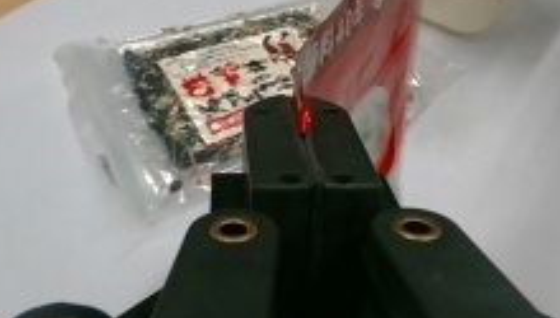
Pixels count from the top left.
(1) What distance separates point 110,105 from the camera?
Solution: 15.5 inches.
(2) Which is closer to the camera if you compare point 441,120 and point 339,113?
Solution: Point 339,113.
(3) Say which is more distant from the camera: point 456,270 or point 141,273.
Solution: Point 141,273.
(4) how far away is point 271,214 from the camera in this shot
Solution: 3.5 inches.
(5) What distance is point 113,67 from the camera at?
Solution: 16.7 inches.
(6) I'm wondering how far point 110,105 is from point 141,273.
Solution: 5.4 inches.
